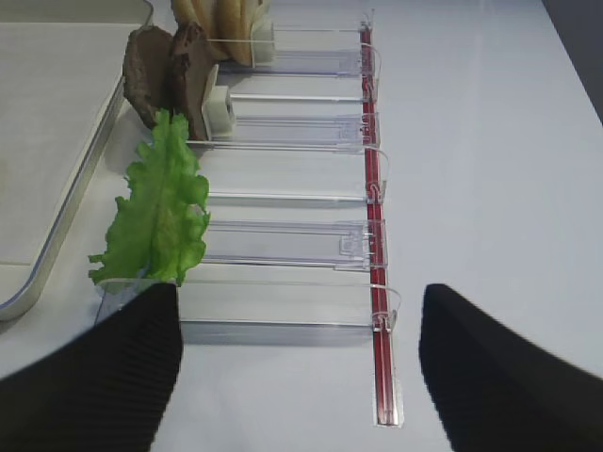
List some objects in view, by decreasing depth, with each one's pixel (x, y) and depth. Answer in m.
- white tray: [61, 99]; 0.428 m
- bread slice: [233, 17]; 0.401 m
- green lettuce leaf: [156, 234]; 0.283 m

